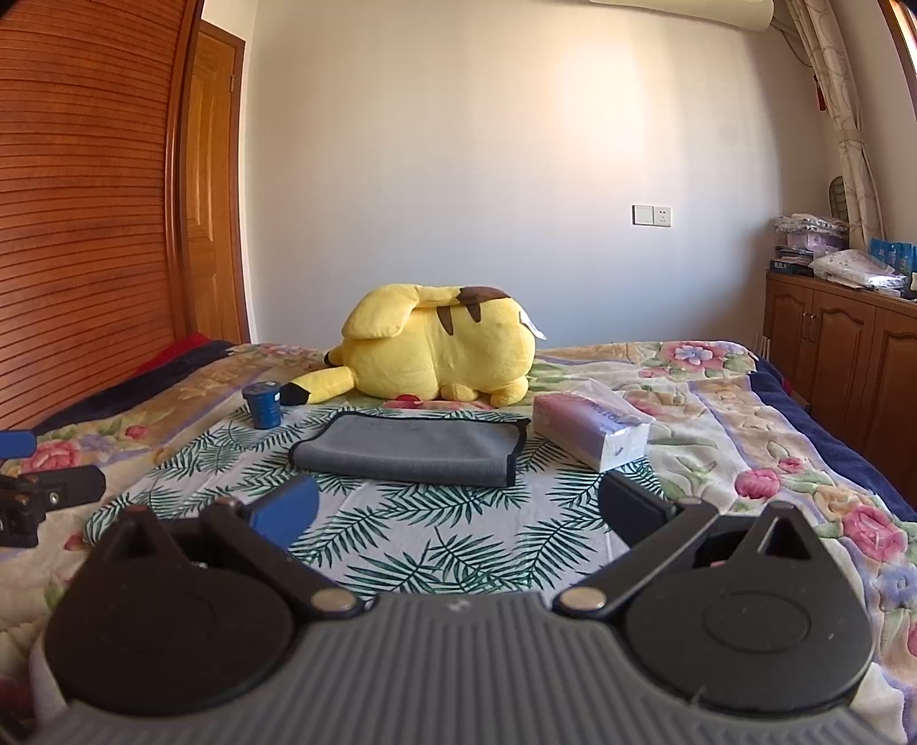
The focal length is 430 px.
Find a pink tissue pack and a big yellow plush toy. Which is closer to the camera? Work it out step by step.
Pink tissue pack: pixel (590, 423), depth ≈ 51.7 cm
Big yellow plush toy: pixel (412, 340), depth ≈ 80.5 cm
Compare the depths: 51.7 < 80.5
Closer: pink tissue pack
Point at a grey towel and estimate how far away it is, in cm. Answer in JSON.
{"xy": [383, 449], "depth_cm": 55.6}
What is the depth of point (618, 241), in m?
1.642
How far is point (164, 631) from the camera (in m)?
0.041
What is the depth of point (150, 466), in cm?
53.3
